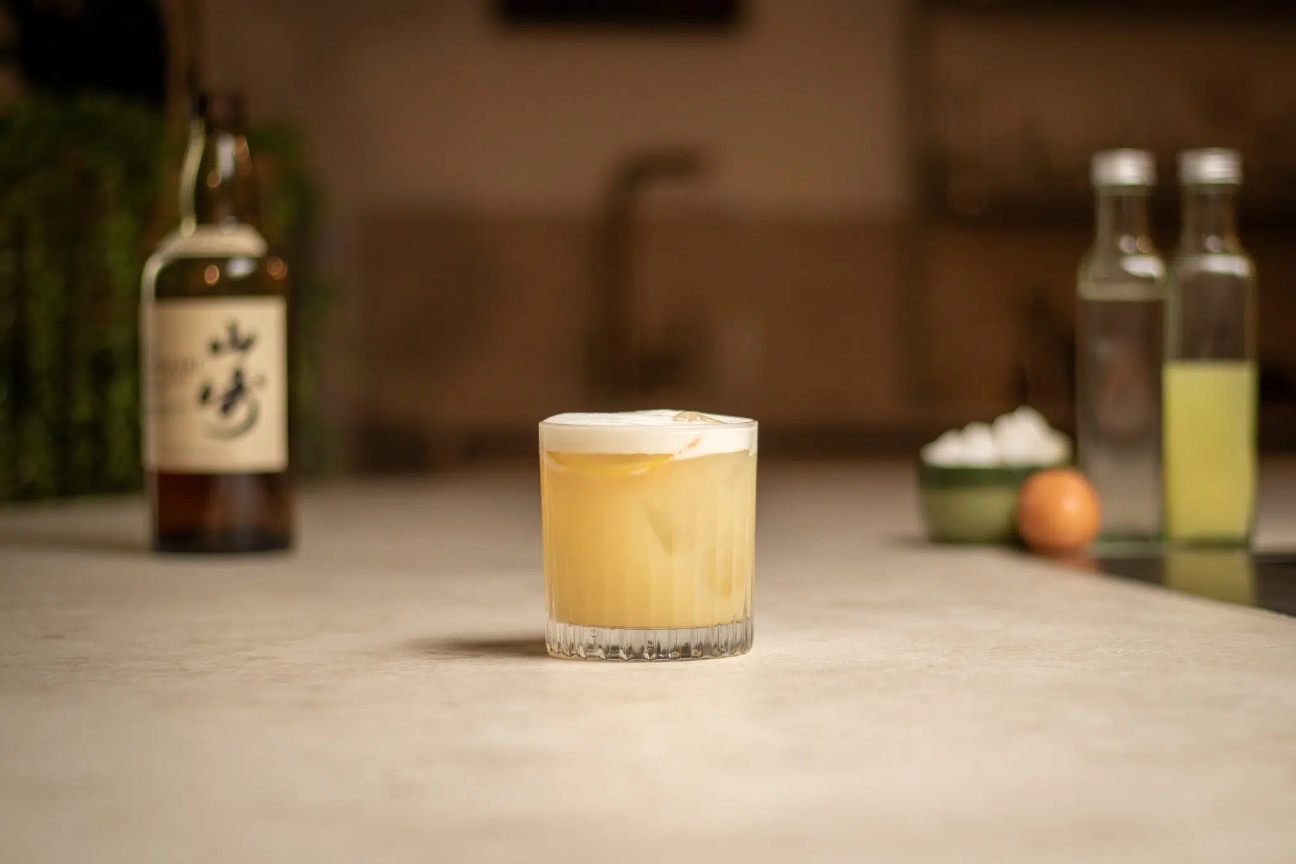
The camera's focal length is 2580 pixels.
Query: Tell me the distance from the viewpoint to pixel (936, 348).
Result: Approx. 12.3 ft.
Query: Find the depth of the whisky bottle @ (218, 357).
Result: Approx. 5.1 ft.
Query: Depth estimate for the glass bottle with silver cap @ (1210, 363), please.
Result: Approx. 5.2 ft.
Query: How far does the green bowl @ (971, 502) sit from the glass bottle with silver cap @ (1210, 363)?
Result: Approx. 0.6 ft.
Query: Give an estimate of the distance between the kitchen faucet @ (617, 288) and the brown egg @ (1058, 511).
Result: Approx. 7.2 ft.
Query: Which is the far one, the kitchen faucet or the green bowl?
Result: The kitchen faucet.
